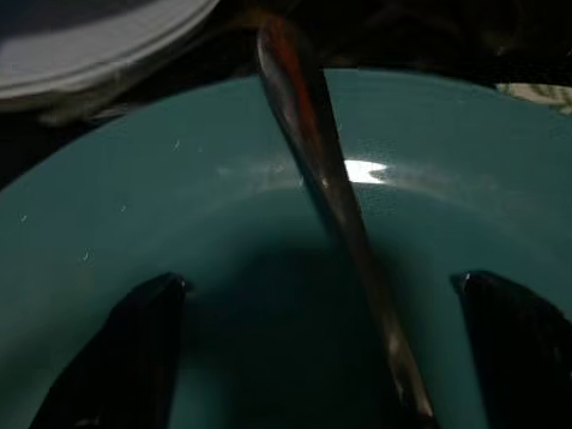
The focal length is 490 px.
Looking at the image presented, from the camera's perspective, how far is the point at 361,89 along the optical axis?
14.1 cm

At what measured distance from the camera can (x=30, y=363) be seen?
10.5 cm

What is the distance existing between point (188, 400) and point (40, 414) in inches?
1.42

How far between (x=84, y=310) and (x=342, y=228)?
0.208ft

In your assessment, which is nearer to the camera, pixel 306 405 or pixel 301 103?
pixel 306 405

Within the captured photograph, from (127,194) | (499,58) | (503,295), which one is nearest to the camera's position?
(503,295)

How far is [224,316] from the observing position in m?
0.115

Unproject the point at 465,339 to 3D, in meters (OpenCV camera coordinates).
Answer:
(0.040, 0.028, 0.110)

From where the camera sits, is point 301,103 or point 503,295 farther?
point 301,103

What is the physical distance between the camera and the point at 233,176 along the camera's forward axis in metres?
0.133

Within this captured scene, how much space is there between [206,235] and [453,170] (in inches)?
2.71

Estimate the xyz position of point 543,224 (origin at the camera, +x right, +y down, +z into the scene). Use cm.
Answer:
(6.6, 0.2, 12.5)

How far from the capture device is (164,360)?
92mm

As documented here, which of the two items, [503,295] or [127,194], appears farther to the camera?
[127,194]

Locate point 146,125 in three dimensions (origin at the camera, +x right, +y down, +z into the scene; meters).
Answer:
(-0.039, -0.025, 0.134)

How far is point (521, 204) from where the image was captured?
0.128 metres

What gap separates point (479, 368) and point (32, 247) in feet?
0.343

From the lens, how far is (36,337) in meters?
0.108

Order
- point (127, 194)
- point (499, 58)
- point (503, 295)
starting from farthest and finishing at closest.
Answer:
point (499, 58)
point (127, 194)
point (503, 295)

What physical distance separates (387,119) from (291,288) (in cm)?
5.6

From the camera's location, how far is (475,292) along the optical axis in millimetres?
105

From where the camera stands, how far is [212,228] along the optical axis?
5.03 inches

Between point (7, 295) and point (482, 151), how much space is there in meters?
0.123
